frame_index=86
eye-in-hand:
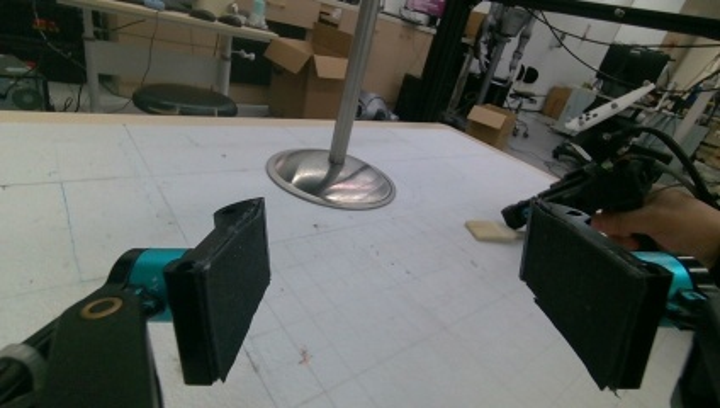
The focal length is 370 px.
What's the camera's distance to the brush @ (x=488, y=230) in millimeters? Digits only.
399
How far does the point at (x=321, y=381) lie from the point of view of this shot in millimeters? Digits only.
196
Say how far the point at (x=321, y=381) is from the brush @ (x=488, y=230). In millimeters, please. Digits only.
266
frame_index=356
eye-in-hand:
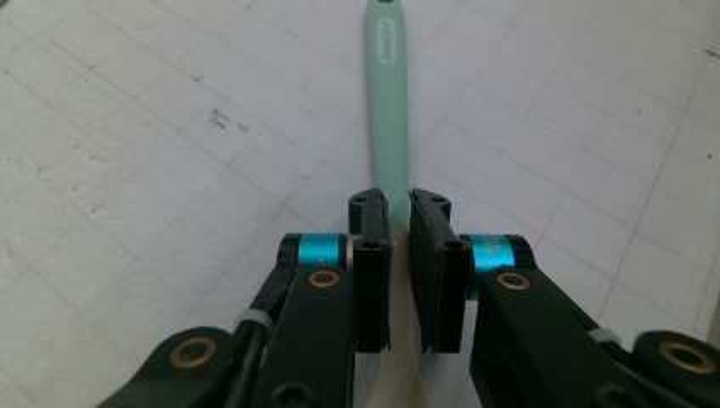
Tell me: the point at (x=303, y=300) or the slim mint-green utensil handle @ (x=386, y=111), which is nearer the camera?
point at (x=303, y=300)
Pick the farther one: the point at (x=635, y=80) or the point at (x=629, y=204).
point at (x=635, y=80)
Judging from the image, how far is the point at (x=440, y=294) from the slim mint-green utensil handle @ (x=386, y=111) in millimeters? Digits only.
77
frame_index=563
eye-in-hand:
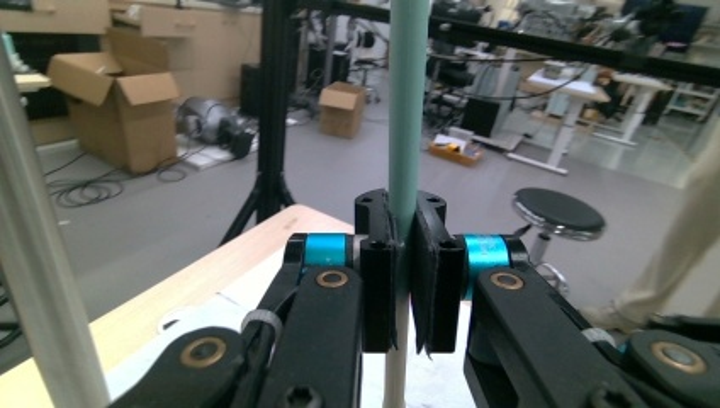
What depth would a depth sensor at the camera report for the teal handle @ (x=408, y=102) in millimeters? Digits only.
84
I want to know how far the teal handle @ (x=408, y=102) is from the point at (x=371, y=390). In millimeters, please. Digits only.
386
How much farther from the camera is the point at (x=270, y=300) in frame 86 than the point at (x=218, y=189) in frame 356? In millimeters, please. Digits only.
117
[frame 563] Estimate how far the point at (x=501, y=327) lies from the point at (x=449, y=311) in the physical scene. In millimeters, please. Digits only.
22
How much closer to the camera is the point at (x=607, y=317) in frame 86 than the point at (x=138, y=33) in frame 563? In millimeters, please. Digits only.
2055
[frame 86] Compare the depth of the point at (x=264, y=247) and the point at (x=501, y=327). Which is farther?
point at (x=501, y=327)
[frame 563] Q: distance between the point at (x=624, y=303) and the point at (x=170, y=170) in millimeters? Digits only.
2287
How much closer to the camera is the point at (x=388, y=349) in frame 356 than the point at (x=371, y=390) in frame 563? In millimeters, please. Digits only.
313
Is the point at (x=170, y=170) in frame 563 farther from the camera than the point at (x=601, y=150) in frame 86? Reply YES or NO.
YES
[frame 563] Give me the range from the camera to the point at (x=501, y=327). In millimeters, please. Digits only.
61
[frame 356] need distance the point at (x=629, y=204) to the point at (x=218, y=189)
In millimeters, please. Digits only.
137
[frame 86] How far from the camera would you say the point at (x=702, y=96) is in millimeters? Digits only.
2926
